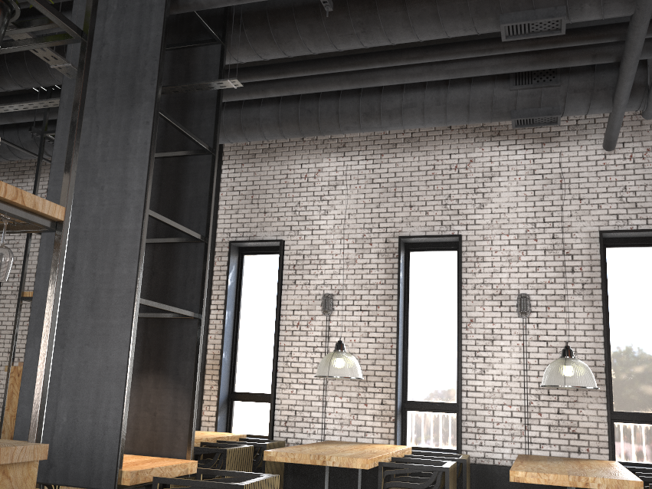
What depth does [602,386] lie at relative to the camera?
7794 mm

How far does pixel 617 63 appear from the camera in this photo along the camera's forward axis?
6.86m

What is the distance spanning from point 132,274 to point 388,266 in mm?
4800

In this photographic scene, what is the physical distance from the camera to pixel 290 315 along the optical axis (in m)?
9.11

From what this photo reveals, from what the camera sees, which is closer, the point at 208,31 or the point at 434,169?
the point at 208,31

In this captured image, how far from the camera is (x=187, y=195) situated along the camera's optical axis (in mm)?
5710

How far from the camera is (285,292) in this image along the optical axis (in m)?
9.20

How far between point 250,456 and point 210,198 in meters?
3.08

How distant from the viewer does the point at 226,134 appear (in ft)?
27.0

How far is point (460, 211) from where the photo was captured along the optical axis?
873 centimetres

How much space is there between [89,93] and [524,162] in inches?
220

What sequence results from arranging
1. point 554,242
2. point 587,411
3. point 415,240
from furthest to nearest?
point 415,240 > point 554,242 > point 587,411

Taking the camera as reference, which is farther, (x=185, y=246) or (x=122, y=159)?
(x=185, y=246)

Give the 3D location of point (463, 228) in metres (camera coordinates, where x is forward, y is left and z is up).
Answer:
(8.67, -1.74, 0.20)

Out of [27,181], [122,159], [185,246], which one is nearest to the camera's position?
[122,159]

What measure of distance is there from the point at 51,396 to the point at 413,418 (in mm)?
5198

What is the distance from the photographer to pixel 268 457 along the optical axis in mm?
6297

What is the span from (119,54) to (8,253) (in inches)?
106

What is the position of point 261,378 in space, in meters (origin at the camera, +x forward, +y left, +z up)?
(9.36, 0.89, -1.85)

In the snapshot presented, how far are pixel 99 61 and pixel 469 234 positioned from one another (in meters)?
5.17

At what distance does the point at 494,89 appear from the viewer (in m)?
7.18

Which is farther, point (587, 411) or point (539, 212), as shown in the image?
point (539, 212)

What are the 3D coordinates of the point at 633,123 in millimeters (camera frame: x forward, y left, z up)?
(8339, -3723, 1473)
